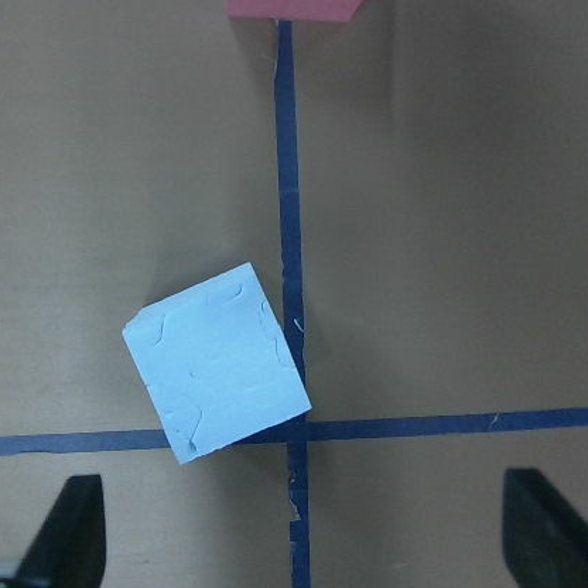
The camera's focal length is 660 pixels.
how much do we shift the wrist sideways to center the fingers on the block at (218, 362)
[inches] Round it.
Something like 1 in to the left.
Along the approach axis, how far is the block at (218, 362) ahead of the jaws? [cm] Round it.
11 cm from the fingertips.
